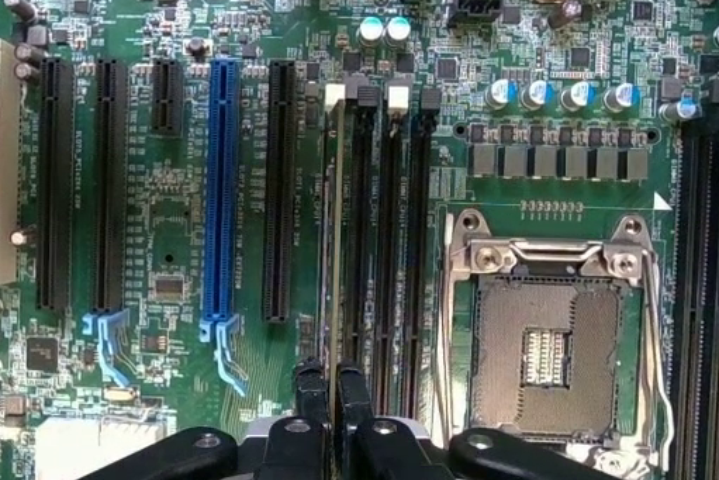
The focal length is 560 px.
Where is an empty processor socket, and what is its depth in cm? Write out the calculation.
Position in the image: (553, 349)
Edges: (542, 437), (550, 279)
Size in pixels = sqrt((550 - 542)^2 + (437 - 279)^2) = 158 px
True size: about 5.6 cm
Distance = focal length * true size / size in pixels = 560 * 5.6 / 158 = 19.8 cm
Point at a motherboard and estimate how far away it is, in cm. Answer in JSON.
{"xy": [172, 235], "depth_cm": 20.2}
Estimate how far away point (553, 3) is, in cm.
19.2
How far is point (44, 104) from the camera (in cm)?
19.3
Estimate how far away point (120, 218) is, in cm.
19.9
